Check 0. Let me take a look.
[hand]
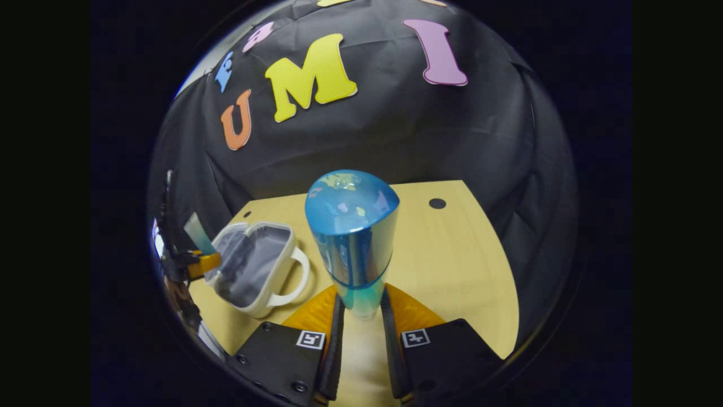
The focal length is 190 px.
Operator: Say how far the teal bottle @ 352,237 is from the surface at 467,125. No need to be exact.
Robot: Straight line: 68cm.
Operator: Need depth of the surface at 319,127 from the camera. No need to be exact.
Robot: I'd estimate 59cm.
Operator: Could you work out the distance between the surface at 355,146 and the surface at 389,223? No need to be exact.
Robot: That's roughly 64cm.
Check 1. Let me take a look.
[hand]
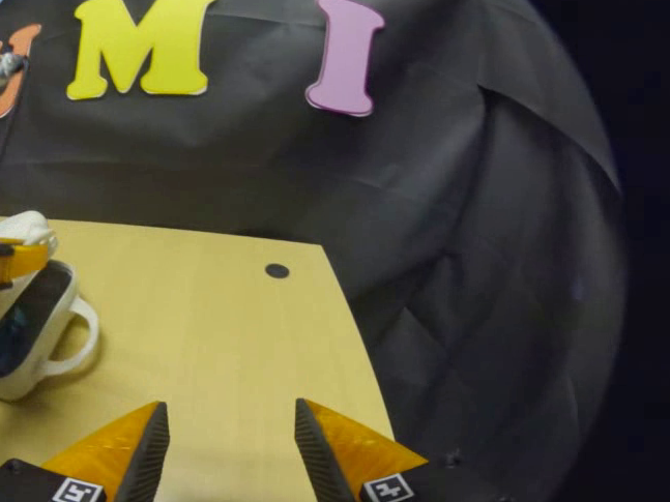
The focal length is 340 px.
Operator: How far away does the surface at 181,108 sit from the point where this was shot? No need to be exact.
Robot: Roughly 65cm.
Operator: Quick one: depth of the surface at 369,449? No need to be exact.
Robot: 10cm.
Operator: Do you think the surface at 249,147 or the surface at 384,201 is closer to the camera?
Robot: The surface at 249,147 sits closer.
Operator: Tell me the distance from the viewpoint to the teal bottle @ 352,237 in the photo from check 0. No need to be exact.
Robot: The depth is 6cm.
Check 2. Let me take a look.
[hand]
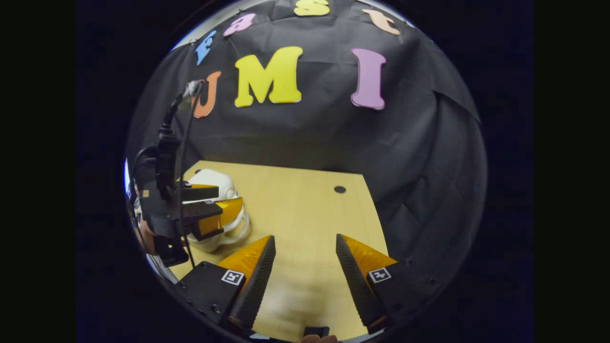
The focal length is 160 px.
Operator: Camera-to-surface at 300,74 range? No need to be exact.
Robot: Roughly 53cm from the viewpoint.
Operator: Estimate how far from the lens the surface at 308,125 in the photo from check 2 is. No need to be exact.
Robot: Maybe 68cm.
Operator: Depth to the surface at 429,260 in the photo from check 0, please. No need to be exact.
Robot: It's roughly 38cm from the lens.
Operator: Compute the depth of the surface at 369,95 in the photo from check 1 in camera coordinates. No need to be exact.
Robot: 74cm, roughly.
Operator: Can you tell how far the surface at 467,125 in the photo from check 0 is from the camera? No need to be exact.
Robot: Roughly 48cm.
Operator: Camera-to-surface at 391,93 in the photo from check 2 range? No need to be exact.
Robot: 51cm or so.
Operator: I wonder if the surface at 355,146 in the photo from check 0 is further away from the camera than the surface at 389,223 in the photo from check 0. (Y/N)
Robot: Y.
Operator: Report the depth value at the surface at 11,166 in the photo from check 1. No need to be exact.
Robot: Close to 51cm.
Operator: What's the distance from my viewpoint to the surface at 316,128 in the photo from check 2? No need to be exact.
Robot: Its depth is about 68cm.
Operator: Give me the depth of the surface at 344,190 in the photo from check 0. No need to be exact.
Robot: The surface at 344,190 in the photo from check 0 sits about 6cm away.
